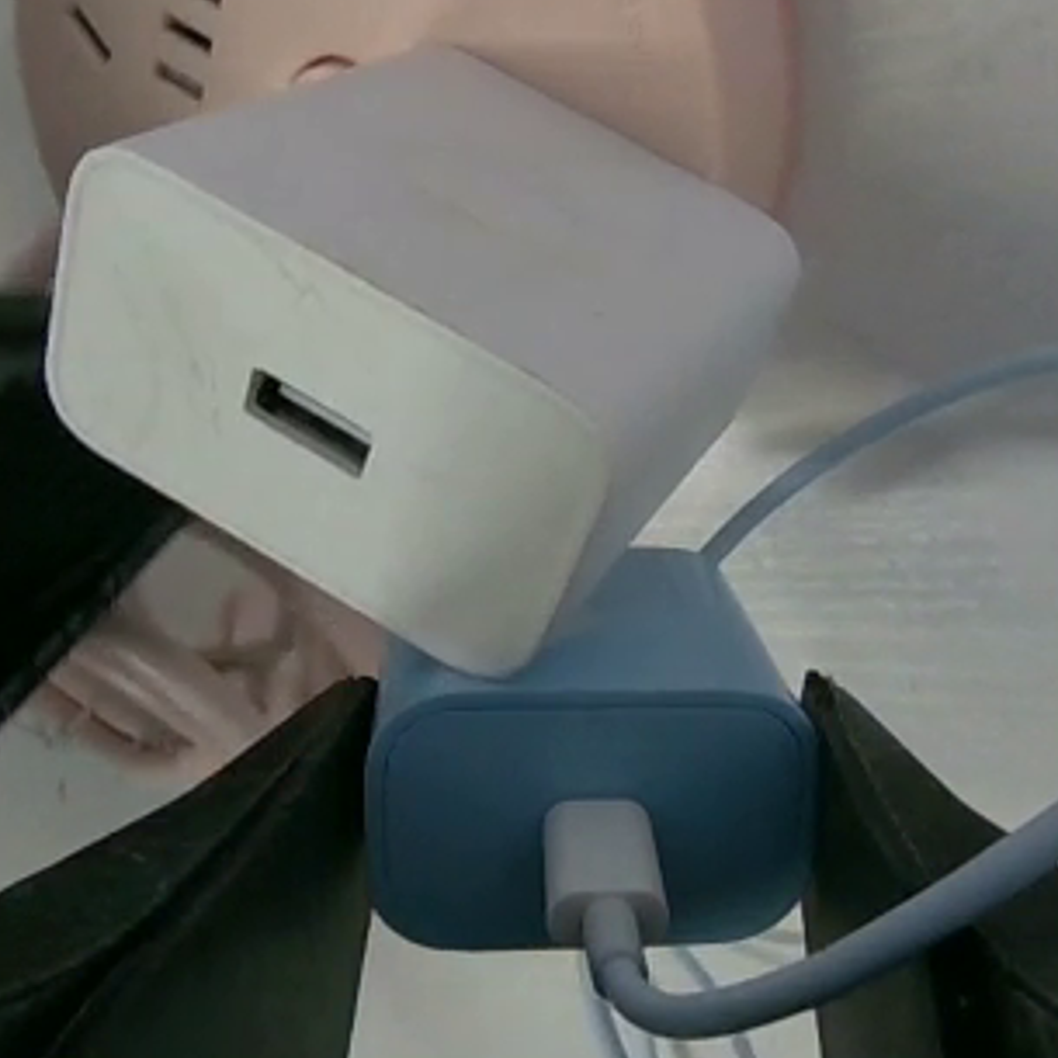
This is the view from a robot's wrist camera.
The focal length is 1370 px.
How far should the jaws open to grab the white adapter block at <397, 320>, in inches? 2.2 in.
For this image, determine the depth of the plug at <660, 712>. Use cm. 12.3 cm.
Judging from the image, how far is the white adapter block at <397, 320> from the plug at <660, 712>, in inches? 1.6 in.
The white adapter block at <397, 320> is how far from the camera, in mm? 109 mm.
